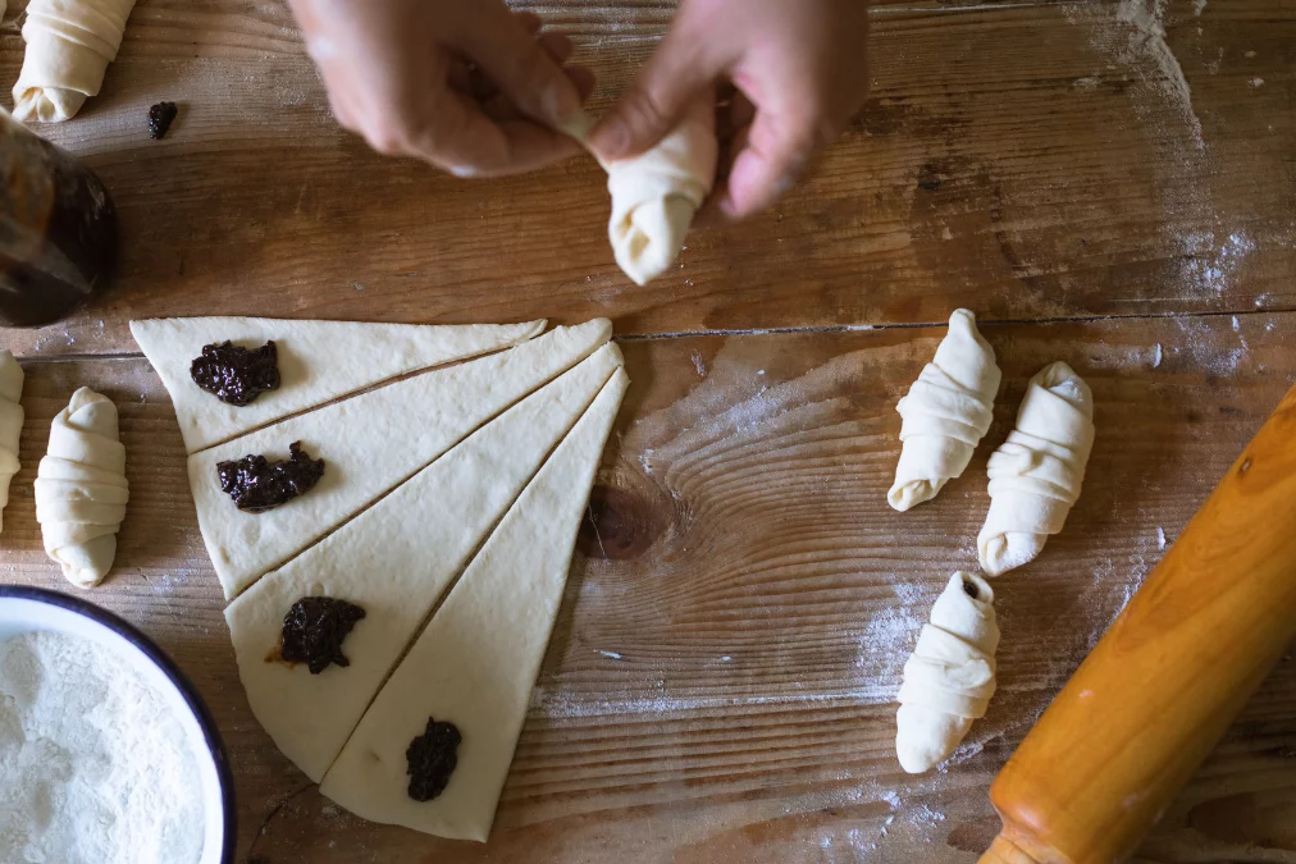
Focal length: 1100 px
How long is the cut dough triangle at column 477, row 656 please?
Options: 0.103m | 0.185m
0.185m
